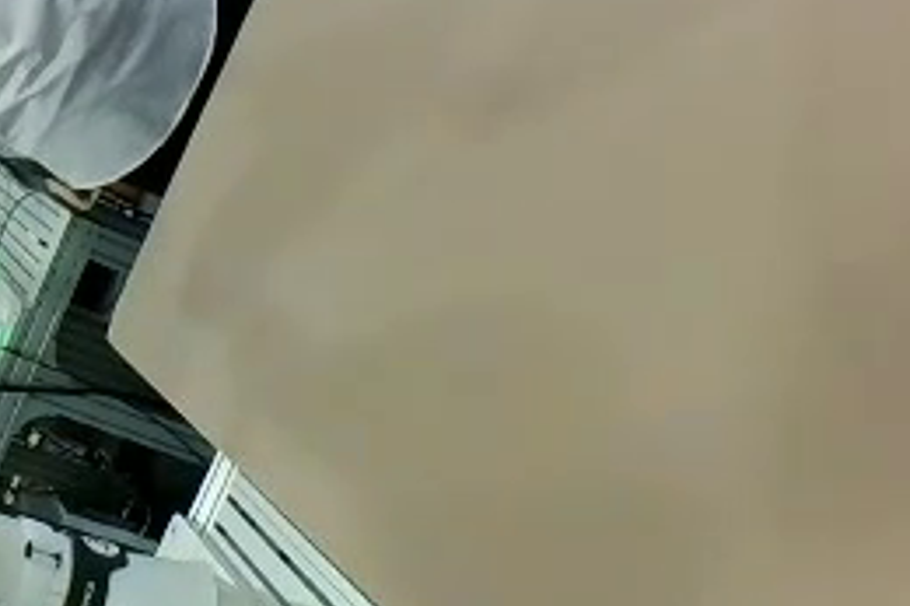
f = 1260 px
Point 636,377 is 0.0 cm above the work surface.
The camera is 40.7 cm above the work surface.
